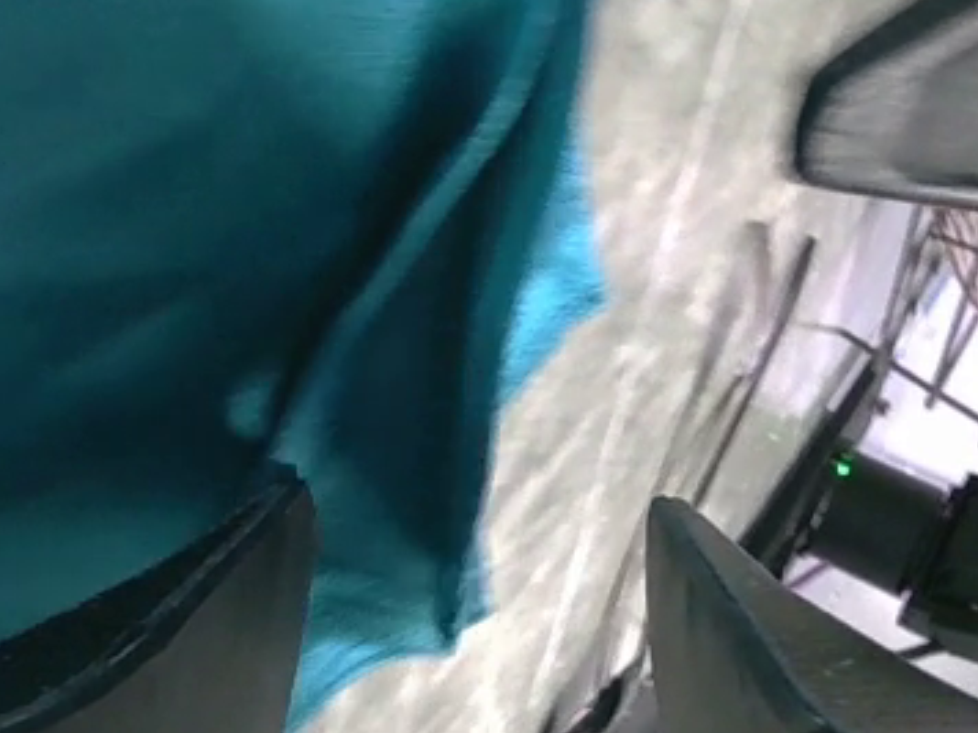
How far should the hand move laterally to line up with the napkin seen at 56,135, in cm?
left 3.9 centimetres
